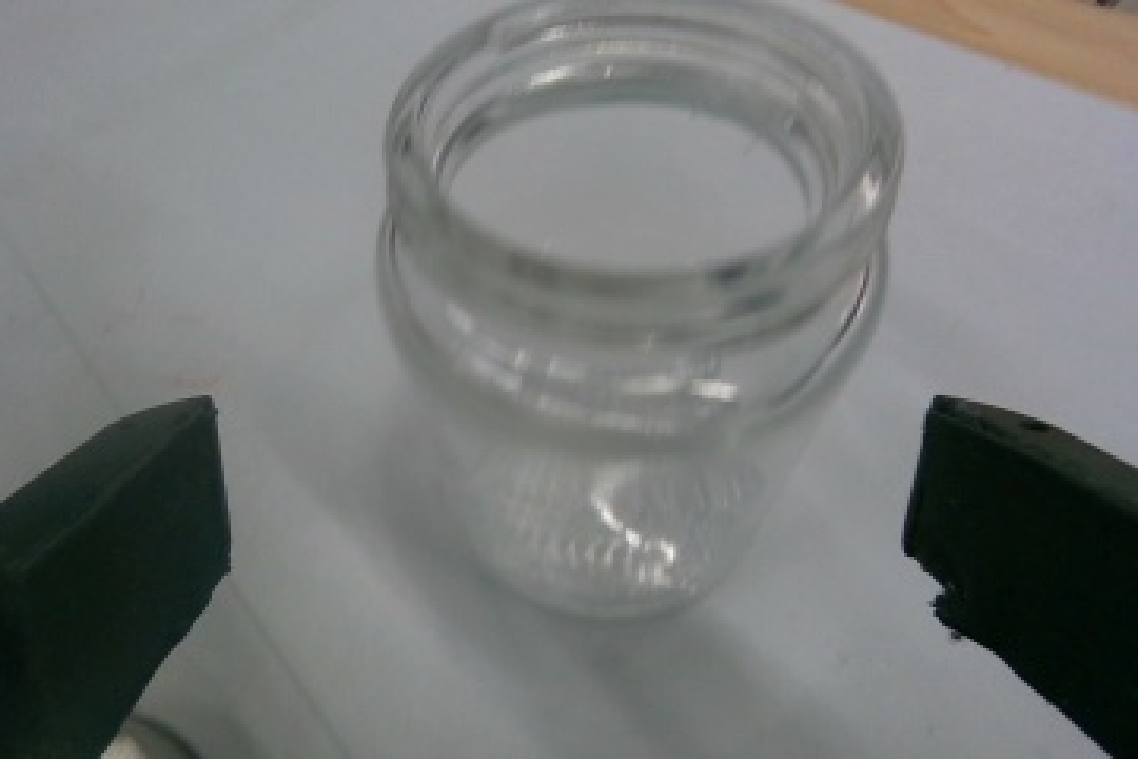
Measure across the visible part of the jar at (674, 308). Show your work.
Physical size ≈ 13.9 cm
Edge pixels: (384, 308), (877, 308)
Apparent size = 877 − 384 = 493 px
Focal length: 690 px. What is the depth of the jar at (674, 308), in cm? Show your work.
Depth = focal length × physical size ÷ apparent size = 690 × 13.9 ÷ 493 = 19.5 cm
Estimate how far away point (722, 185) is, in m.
0.223
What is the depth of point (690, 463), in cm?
16.7
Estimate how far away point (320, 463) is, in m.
0.176
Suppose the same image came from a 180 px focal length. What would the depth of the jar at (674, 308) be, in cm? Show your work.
Depth = focal length × physical size ÷ apparent size = 180 × 13.9 ÷ 493 = 5.1 cm
